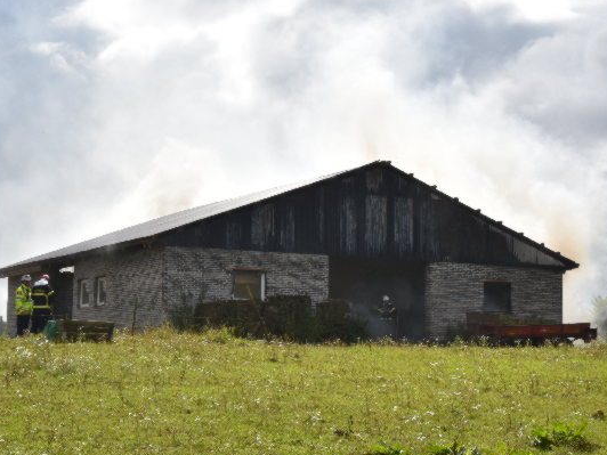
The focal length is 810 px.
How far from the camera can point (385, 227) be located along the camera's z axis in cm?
3341

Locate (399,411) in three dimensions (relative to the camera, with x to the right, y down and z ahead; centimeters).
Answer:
(142, 270, 1200)

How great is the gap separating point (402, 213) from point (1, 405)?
23.6 metres

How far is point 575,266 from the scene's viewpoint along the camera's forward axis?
3776cm

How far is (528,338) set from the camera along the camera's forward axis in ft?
91.5

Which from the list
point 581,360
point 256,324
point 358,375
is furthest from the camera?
point 256,324

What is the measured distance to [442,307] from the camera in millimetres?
34606

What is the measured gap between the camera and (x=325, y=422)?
11.2 meters

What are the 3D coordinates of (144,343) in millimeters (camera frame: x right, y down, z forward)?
(-4230, 3094, 21535)

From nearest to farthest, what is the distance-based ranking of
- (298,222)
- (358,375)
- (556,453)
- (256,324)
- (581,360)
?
(556,453)
(358,375)
(581,360)
(256,324)
(298,222)

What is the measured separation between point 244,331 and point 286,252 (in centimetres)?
577

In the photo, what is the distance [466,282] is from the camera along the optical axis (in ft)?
116

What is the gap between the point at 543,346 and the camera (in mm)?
26487

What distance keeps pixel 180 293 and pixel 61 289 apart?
14.5m

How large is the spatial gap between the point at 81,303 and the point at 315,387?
26.2 m

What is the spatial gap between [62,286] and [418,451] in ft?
113

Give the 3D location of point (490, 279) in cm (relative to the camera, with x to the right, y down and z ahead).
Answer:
(817, 230, 3580)

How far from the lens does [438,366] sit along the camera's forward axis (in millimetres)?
17764

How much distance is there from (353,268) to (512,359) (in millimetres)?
15868

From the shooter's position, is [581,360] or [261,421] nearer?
[261,421]

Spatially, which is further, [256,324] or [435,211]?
[435,211]

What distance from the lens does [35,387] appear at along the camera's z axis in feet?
45.3
